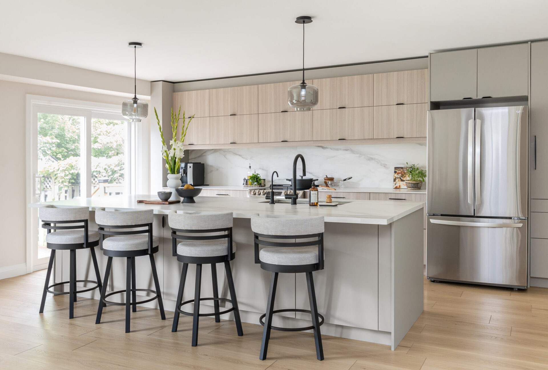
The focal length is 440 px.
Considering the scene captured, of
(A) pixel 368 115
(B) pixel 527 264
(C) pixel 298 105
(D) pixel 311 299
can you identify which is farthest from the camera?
(A) pixel 368 115

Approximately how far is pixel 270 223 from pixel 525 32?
315cm

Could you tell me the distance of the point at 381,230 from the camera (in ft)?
9.55

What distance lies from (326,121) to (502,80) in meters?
1.95

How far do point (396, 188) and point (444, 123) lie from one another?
1.12 metres

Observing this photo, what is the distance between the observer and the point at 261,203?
3.72m

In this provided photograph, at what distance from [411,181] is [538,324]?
87.2 inches

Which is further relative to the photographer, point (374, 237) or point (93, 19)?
point (93, 19)

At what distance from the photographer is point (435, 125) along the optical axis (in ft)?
14.8

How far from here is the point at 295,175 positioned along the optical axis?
354cm

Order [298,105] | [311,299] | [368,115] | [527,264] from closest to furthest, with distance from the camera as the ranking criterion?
[311,299] < [298,105] < [527,264] < [368,115]

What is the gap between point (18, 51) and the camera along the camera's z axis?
15.0 feet

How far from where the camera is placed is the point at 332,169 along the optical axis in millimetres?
5859

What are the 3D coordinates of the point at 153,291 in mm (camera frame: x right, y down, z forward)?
(-960, 845, 3527)

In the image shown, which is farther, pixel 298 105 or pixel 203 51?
pixel 203 51

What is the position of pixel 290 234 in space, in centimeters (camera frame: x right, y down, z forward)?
(10, 30, 265)

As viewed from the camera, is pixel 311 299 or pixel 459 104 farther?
pixel 459 104

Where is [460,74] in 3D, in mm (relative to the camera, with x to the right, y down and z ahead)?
(1946, -1156, 4625)

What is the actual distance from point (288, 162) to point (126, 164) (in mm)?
2397

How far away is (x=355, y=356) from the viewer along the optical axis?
2.77 metres

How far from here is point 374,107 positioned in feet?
17.0

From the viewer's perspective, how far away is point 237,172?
21.3 ft

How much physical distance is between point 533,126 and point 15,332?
487 centimetres
